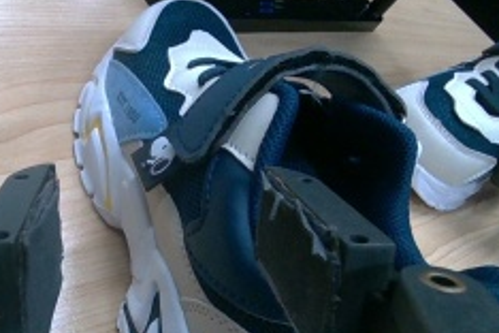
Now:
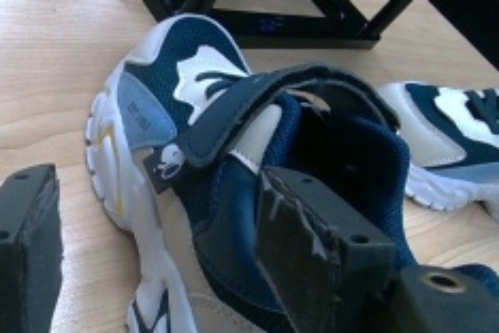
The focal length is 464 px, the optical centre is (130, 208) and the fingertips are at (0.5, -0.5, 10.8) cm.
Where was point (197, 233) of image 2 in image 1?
[188, 233]
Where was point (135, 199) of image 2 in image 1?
[124, 195]
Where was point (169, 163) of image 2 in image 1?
[159, 157]
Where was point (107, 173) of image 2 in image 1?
[96, 168]
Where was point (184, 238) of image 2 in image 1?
[175, 237]
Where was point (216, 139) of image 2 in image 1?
[208, 132]
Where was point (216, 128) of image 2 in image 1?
[208, 119]
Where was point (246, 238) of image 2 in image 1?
[240, 239]
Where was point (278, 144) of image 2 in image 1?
[274, 136]
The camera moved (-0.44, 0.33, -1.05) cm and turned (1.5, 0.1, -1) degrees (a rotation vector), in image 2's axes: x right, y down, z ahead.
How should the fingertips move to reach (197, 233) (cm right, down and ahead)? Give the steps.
Match in image 1: (188, 233)
Lens distortion: small
Without the rotation = (188, 233) rotated by (-1.5, -0.1, 1) degrees = (187, 246)
Disparity in y = 246 - 233 = 13 px
Pixels from centre = 246 - 208 = 38 px
Depth = (focal length × move down - pixels from centre × move ahead) / disparity = (464 × 0.33 - 38 × (-1.05)) / 13 = (153.12 - (-39.9)) / 13 = 193.02 / 13 = 14.8 cm
Right of the camera = (x - centre x) × depth / focal length = (197 - 130) × 14.8 / 464 = 2.1 cm
Down from the camera = (y - centre y) × depth / focal length = (233 - 208) × 14.8 / 464 = 0.8 cm
From the fingertips = (right, down, depth) - fingertips = (2.1, 0.8, 14.8) - (0.5, -0.5, 10.8) = (1.6, 1.3, 4.0) cm
Between the fingers? no
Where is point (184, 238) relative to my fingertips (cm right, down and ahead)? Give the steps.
Match in image 1: (175, 237)
Lens distortion: small
Without the rotation = (175, 237) rotated by (-1.5, -0.1, 1) degrees = (174, 250)
Disparity in y = 250 - 238 = 12 px
Pixels from centre = 250 - 208 = 42 px
Depth = (focal length × move down - pixels from centre × move ahead) / disparity = (464 × 0.33 - 42 × (-1.05)) / 12 = (153.12 - (-44.1)) / 12 = 197.22 / 12 = 16.4 cm
Right of the camera = (x - centre x) × depth / focal length = (184 - 130) × 16.4 / 464 = 1.9 cm
Down from the camera = (y - centre y) × depth / focal length = (238 - 208) × 16.4 / 464 = 1.1 cm
From the fingertips = (right, down, depth) - fingertips = (1.9, 1.1, 16.4) - (0.5, -0.5, 10.8) = (1.4, 1.6, 5.6) cm
Between the fingers? no
